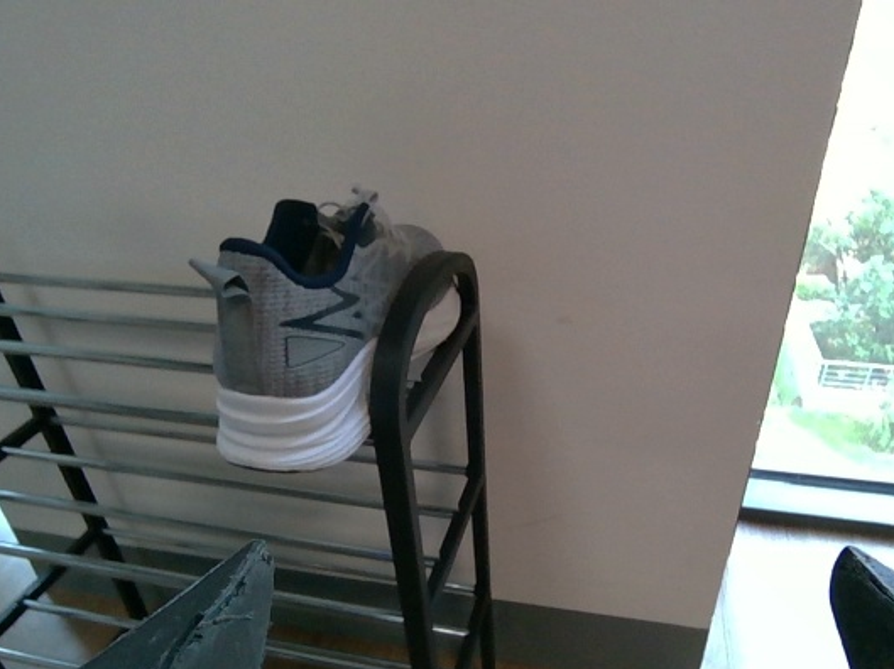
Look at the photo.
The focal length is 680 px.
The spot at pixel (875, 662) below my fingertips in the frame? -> Yes.
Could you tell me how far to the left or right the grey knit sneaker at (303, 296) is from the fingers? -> About 10.6 centimetres left.
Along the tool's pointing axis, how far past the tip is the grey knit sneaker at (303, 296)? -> 24.4 centimetres more.
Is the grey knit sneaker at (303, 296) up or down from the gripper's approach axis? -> Go down.
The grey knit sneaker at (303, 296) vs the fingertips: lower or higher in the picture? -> The grey knit sneaker at (303, 296) is higher in the picture.
